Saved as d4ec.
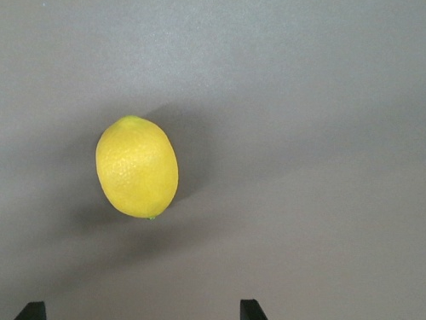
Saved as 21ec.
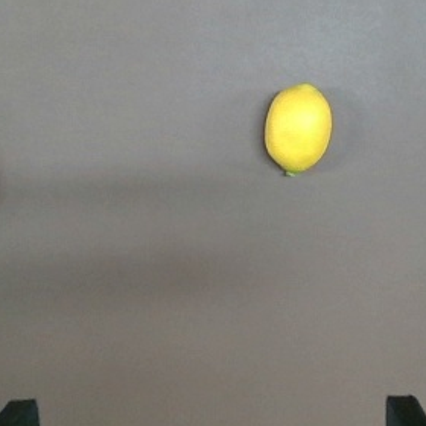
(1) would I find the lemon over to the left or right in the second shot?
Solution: right
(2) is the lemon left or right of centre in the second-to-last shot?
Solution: left
